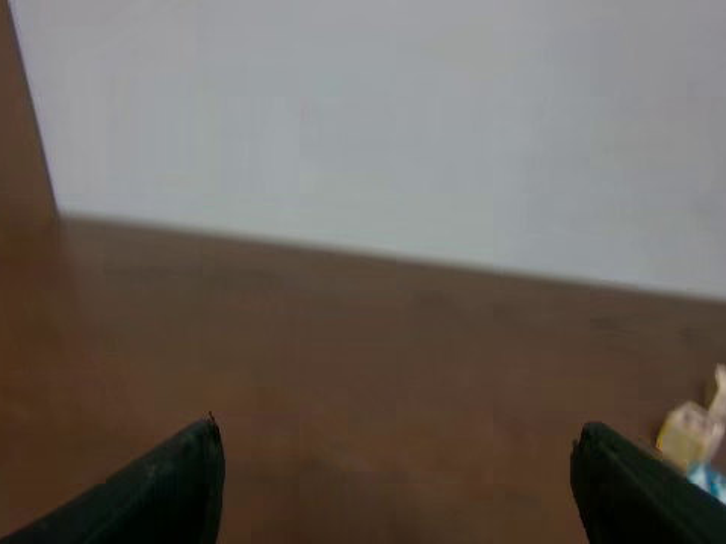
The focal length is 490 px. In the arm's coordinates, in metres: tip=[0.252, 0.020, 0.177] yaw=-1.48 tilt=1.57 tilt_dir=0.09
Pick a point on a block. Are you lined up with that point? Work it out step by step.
Block: pixel (690, 437)
Spot straight below the gripper: below the image
Gap right in the image ≈ 0.225 m
Gap up in the image ≈ 0.188 m
Image right, in the arm's axes = (cos(yaw), sin(yaw)) = (cos(-1.48), sin(-1.48)) = (0.091, -0.996)
Image up, in the arm's axes = (-sin(yaw), cos(yaw)) = (0.996, 0.091)
Move = gap right × image right + gap up × image up = 0.225 × (0.091, -0.996) + 0.188 × (0.996, 0.091) = (0.208, -0.207) m
Goal = tip + move = (0.252, 0.020) + (0.208, -0.207) = (0.460, -0.187) m
Length of the move = √(0.208² + (-0.207)²) = 0.293 m
Lined up (within 0.02 m)? 0.293 ≥ 0.02, so no
